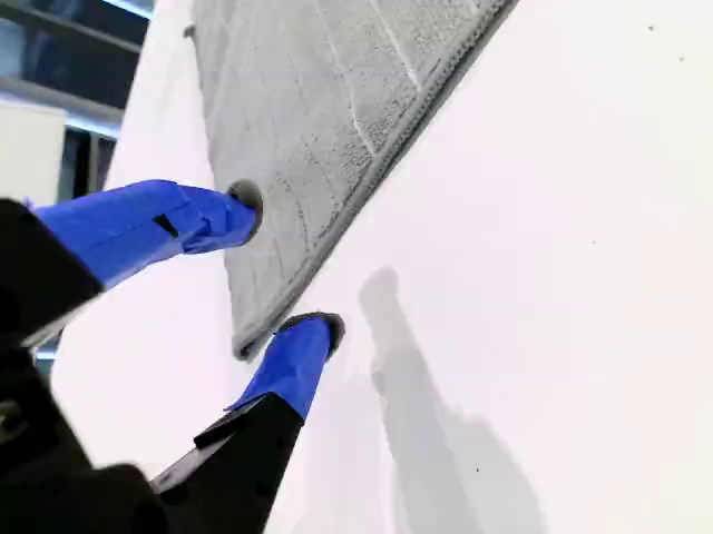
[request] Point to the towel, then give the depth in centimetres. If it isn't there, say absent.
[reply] [324, 134], 21.5 centimetres
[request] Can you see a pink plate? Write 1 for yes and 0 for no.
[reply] 0
